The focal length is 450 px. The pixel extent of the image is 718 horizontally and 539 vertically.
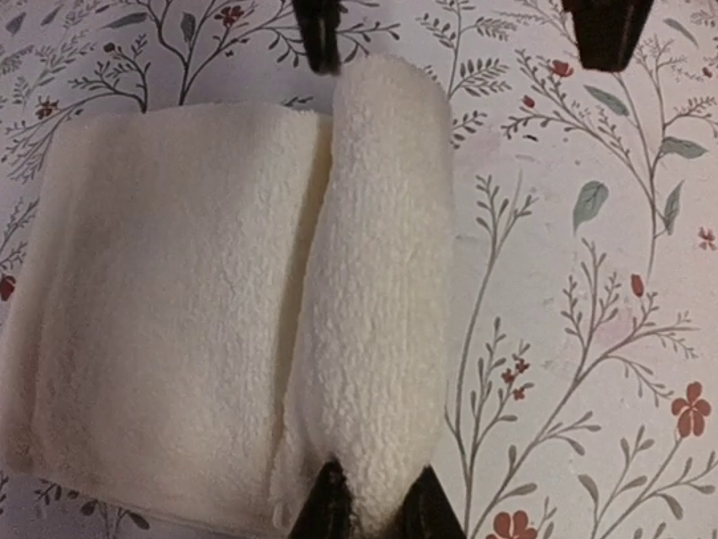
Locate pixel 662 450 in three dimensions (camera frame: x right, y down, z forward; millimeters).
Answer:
(96, 59, 114)

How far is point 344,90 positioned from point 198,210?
0.193 ft

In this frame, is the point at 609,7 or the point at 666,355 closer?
the point at 609,7

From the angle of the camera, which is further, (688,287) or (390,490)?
(688,287)

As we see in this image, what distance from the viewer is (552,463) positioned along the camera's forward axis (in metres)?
0.12

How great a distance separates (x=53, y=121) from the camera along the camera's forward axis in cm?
17.8

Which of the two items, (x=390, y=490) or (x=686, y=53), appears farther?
(x=686, y=53)

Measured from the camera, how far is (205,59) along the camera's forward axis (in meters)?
0.19

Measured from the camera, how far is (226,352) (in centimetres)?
12.0

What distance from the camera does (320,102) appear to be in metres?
0.17

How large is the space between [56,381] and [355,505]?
10.9 cm

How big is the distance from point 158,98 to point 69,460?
0.489ft

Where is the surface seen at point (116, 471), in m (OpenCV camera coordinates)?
(-0.073, 0.061, 0.114)

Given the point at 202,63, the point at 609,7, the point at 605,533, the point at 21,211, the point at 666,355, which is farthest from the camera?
the point at 202,63

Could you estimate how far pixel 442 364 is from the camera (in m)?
0.10

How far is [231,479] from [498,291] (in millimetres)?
97

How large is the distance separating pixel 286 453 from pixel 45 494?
0.09 m

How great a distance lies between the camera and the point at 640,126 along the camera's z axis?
0.542 feet

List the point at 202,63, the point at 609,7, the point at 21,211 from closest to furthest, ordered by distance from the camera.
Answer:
the point at 609,7 < the point at 21,211 < the point at 202,63

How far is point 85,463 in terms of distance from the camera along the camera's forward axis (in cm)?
11.4

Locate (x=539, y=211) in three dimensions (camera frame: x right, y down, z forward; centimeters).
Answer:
(6.3, -2.0, 14.9)

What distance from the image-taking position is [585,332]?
0.431ft

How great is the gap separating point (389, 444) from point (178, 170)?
0.11 metres
